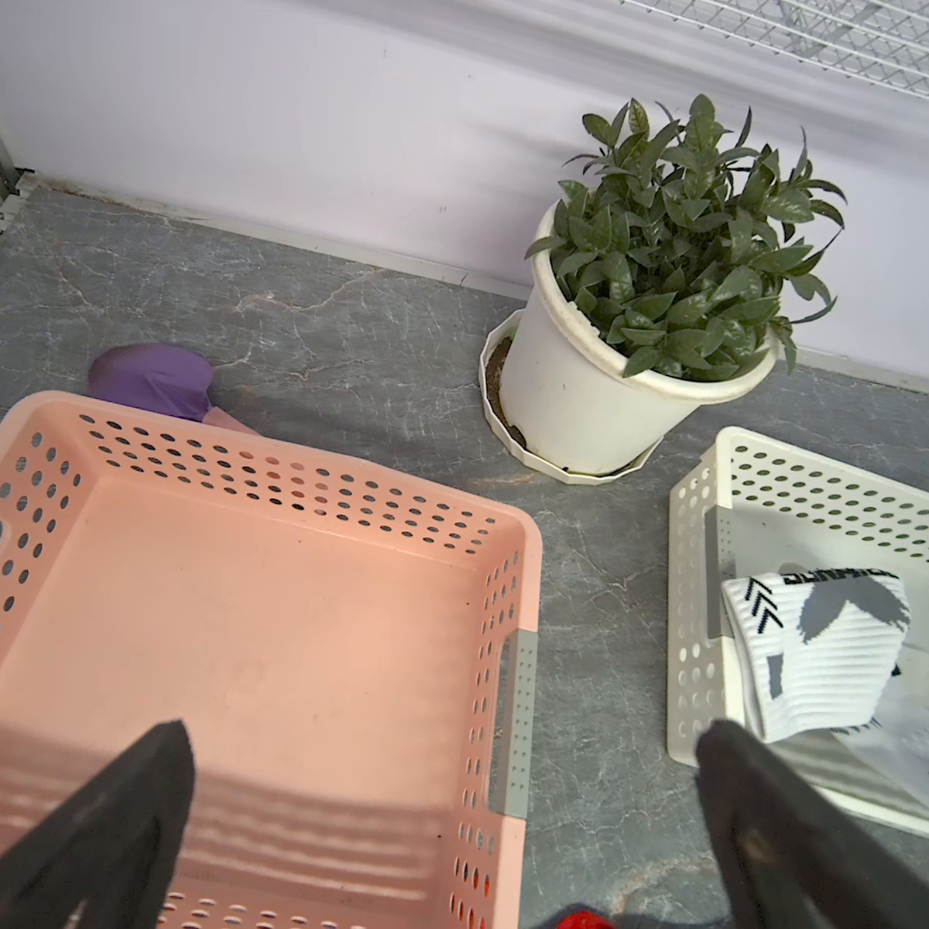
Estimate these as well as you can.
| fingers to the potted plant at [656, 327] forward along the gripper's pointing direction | 235 millimetres. |
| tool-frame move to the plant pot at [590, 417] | Right by 106 millimetres; down by 49 millimetres; forward by 265 millimetres. |
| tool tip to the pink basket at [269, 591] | 267 millimetres. |
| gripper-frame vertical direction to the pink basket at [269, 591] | Down. |
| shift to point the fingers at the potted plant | Right by 128 millimetres; up by 16 millimetres. |
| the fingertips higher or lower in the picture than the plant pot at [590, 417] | Lower. |
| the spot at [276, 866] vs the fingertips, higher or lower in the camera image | Lower. |
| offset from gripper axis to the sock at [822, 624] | Right by 239 millimetres; down by 143 millimetres. |
